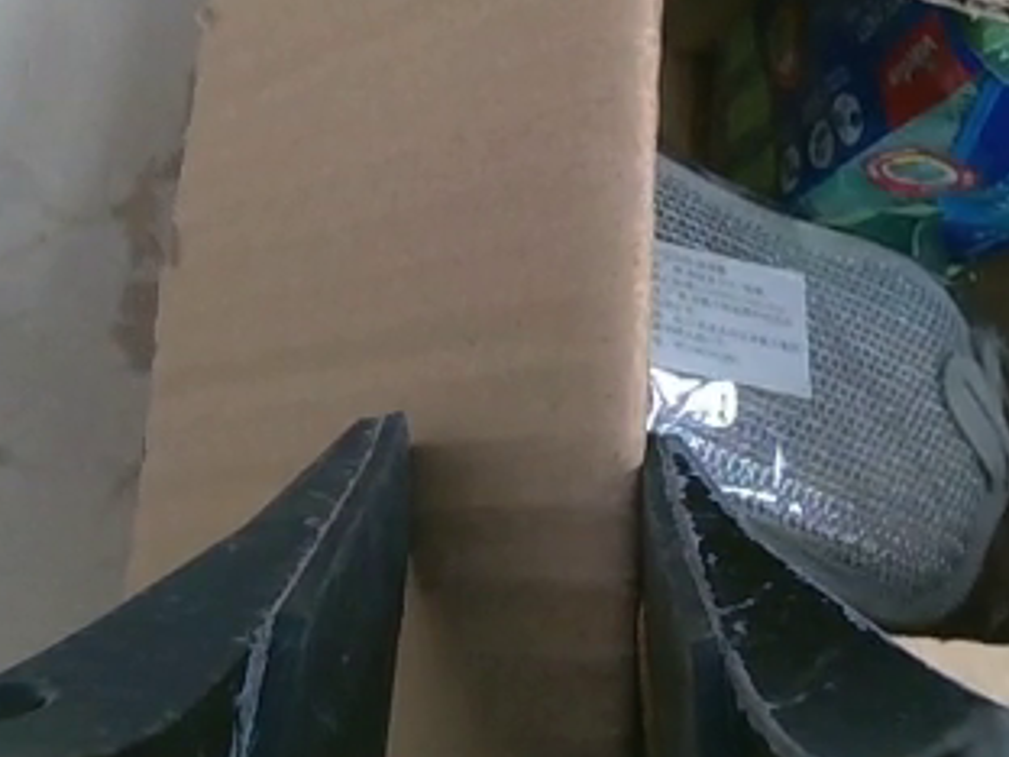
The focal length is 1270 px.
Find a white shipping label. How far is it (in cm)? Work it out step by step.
Location: (732, 318)
Opposite edges: (722, 375), (744, 264)
Size in pixels = sqrt((744 - 722)^2 + (375 - 264)^2) = 113 px
Real size ≈ 2.5 cm
Distance = focal length * real size / size in pixels = 1270 * 2.5 / 113 = 28.1 cm
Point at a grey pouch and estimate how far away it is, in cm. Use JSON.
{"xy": [874, 480], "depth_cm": 27.2}
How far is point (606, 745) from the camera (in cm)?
12.7
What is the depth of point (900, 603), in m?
0.271
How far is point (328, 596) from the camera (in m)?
0.094
